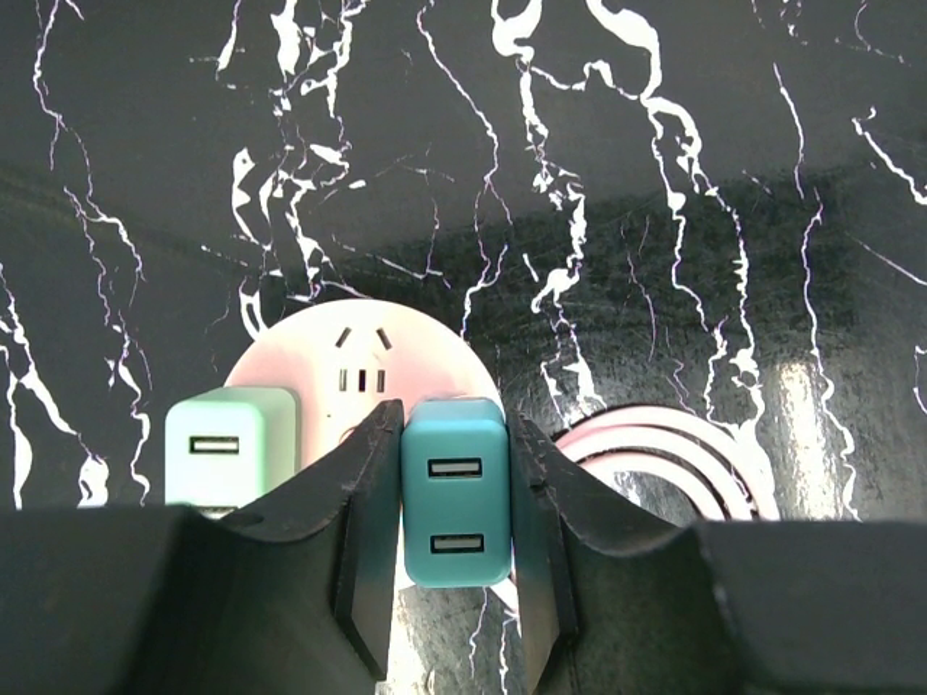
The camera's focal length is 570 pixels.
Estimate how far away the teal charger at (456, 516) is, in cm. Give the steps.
Physical span ≈ 4.0 cm
Edges: (453, 400), (458, 587)
Span in the image = √((458 − 453)² + (587 − 400)²) = 187 px
Depth = focal length × physical span / span in the image = 570 × 4.0 / 187 = 12.2 cm
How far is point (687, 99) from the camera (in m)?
0.22
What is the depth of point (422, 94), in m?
0.22
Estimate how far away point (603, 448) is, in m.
0.21
